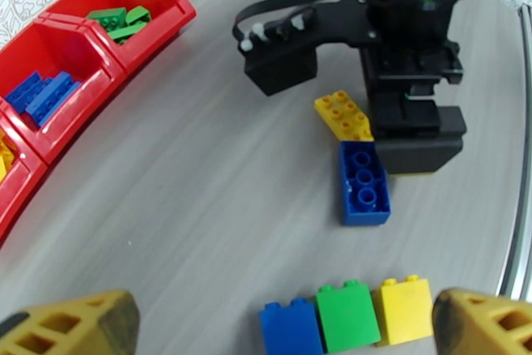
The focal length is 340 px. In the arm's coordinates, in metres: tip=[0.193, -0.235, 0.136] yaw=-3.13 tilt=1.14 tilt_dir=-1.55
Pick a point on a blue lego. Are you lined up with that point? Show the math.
Blue lego: at (290, 327)
Where the gripper would land if lowered vertically: (284, 346)
Error right in the image: about 0.003 m
Error up in the image: about 0.012 m
Image right, in the arm's axes = (cos(yaw), sin(yaw)) = (cos(-3.13), sin(-3.13)) = (-1.000, -0.012)
Image up, in the arm's axes = (-sin(yaw), cos(yaw)) = (0.012, -1.000)
Move = error right * image right + error up * image up = 0.003 * (-1.000, -0.012) + 0.012 * (0.012, -1.000) = (-0.003, -0.012) m
Goal = tip + move = (0.193, -0.235) + (-0.003, -0.012) = (0.190, -0.247) m
Length of the move = sqrt((-0.003)^2 + (-0.012)^2) = 0.012 m
Lined up (within 0.02 m)? 0.012 < 0.02, so yes
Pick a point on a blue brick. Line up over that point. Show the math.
Blue brick: at (47, 101)
Where the gripper would land if lowered vertically: (284, 346)
Error right in the image: about -0.245 m
Error up in the image: about 0.202 m
Image right, in the arm's axes = (cos(yaw), sin(yaw)) = (cos(-3.13), sin(-3.13)) = (-1.000, -0.012)
Image up, in the arm's axes = (-sin(yaw), cos(yaw)) = (0.012, -1.000)
Move = error right * image right + error up * image up = -0.245 * (-1.000, -0.012) + 0.202 * (0.012, -1.000) = (0.247, -0.199) m
Goal = tip + move = (0.193, -0.235) + (0.247, -0.199) = (0.440, -0.434) m
Length of the move = sqrt(0.247^2 + (-0.199)^2) = 0.317 m
Lined up before moving (within 0.02 m)? 0.317 >= 0.02, so no
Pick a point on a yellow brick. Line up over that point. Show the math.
Yellow brick: at (348, 123)
Where the gripper would land if lowered vertically: (284, 346)
Error right in the image: about 0.057 m
Error up in the image: about 0.177 m
Image right, in the arm's axes = (cos(yaw), sin(yaw)) = (cos(-3.13), sin(-3.13)) = (-1.000, -0.012)
Image up, in the arm's axes = (-sin(yaw), cos(yaw)) = (0.012, -1.000)
Move = error right * image right + error up * image up = 0.057 * (-1.000, -0.012) + 0.177 * (0.012, -1.000) = (-0.055, -0.178) m
Goal = tip + move = (0.193, -0.235) + (-0.055, -0.178) = (0.138, -0.413) m
Length of the move = sqrt((-0.055)^2 + (-0.178)^2) = 0.186 m
Lined up before moving (within 0.02 m)? 0.186 >= 0.02, so no
